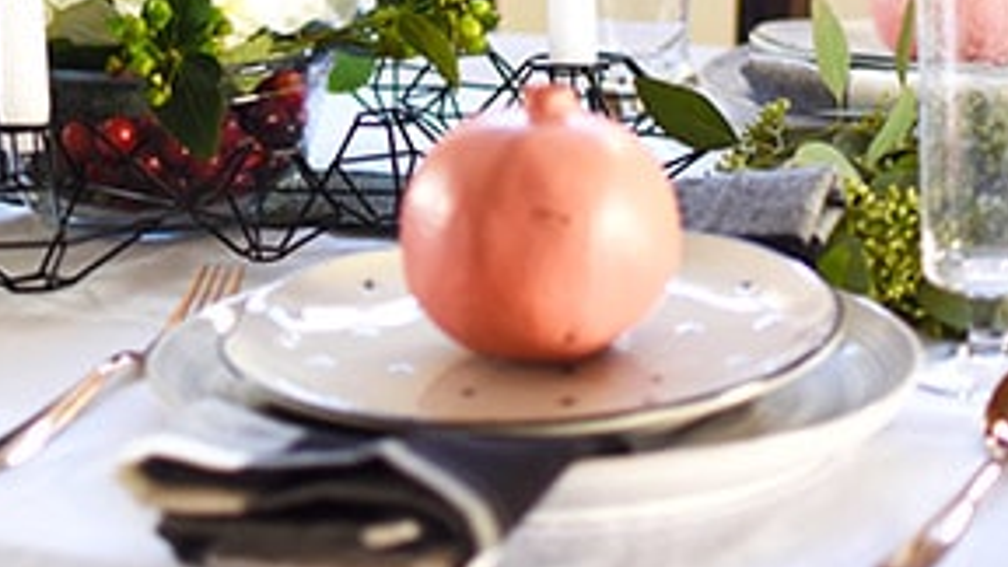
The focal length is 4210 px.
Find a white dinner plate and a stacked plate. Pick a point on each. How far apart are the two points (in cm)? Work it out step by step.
White dinner plate: at (659, 456), depth: about 141.5 cm
Stacked plate: at (652, 390), depth: about 146.8 cm
Gap in the image plane: about 1.6 cm
Depth gap = 146.8 - 141.5 = 5.3 cm
Distance = sqrt(gap in the image plane^2 + depth gap^2) = sqrt(1.6^2 + 5.3^2) = 5.5 cm
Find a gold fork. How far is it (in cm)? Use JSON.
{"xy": [96, 383], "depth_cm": 157.2}
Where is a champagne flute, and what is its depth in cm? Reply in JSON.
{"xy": [992, 113], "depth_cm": 152.7}
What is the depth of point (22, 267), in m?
1.753
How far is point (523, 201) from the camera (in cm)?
148.3
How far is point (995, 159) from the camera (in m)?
1.527
